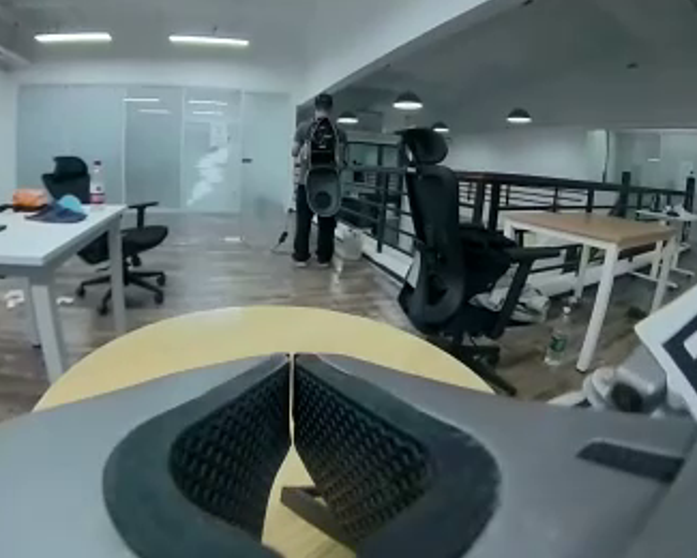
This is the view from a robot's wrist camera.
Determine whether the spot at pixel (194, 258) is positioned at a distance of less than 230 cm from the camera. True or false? False
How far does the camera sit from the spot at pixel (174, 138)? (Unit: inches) The depth is 193 in.
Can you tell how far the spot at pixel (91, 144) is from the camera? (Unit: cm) 431 cm.
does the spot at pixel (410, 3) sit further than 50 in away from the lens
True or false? True
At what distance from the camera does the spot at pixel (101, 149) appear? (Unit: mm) Estimated at 4417 mm.
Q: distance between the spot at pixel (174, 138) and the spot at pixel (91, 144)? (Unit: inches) They're about 63 in apart.
